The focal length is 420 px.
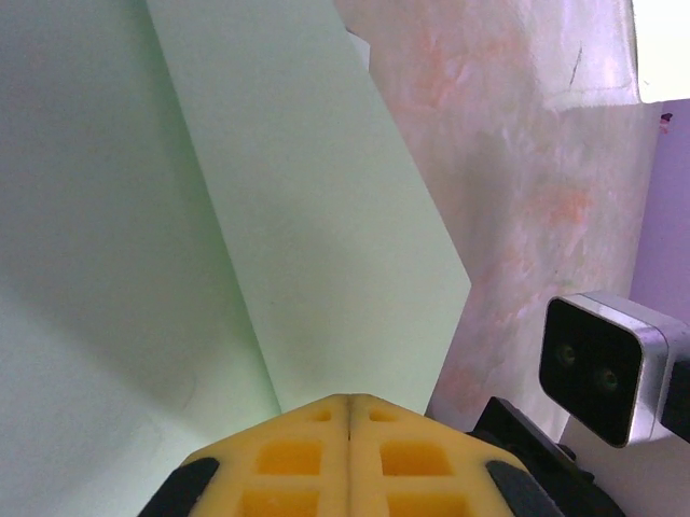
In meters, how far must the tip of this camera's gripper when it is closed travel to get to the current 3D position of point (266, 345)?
0.028

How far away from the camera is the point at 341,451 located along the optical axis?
6.7 centimetres

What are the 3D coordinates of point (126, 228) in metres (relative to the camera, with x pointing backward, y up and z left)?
(-0.084, 0.006, 0.043)

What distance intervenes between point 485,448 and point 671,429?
102 millimetres

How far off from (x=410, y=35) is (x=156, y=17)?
0.087 meters

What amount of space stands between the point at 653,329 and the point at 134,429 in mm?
148

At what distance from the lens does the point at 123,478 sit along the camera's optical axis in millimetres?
90

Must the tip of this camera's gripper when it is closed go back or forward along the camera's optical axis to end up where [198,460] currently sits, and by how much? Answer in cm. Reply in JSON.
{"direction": "back", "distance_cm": 3.1}

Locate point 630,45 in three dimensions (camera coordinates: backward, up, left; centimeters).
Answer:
(-35.7, 18.1, -24.3)

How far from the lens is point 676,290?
55.5cm

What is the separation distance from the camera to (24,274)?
72 mm

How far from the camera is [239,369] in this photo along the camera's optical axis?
109 mm

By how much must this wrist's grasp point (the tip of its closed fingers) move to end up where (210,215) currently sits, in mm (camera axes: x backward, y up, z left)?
(-1, 39, 32)

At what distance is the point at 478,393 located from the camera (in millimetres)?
226

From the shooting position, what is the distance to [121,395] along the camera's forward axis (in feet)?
0.287

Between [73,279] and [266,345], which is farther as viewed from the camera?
[266,345]

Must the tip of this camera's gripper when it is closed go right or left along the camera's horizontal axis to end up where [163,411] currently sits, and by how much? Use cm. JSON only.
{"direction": "left", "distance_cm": 4.2}

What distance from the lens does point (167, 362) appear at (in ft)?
0.308

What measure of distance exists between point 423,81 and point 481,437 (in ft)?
0.481

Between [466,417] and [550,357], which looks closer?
[550,357]

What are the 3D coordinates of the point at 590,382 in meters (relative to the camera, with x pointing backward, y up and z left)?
(-0.147, -0.044, -0.086)

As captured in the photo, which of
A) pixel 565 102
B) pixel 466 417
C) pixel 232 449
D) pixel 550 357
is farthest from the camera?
pixel 565 102

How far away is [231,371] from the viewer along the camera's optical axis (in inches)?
4.21

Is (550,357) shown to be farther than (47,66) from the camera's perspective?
Yes

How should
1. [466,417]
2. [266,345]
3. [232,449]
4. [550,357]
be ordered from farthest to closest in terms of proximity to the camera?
[466,417]
[550,357]
[266,345]
[232,449]

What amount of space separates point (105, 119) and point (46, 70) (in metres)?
0.011

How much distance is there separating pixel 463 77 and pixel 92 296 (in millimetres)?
152
